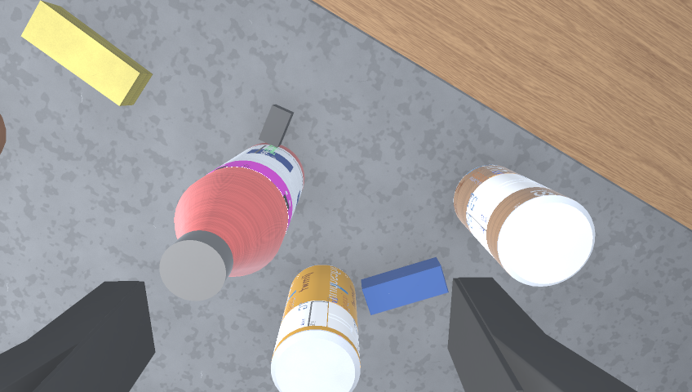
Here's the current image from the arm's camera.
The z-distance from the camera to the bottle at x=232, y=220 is 0.21 meters.
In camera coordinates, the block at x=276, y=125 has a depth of 0.35 meters.
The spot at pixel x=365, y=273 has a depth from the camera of 0.41 meters.
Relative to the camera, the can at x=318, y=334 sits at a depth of 0.29 meters.
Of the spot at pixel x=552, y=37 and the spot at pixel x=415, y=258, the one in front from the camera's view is the spot at pixel x=415, y=258.
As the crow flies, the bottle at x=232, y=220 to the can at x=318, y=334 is 0.12 meters.
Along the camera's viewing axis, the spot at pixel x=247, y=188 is 0.23 meters out.
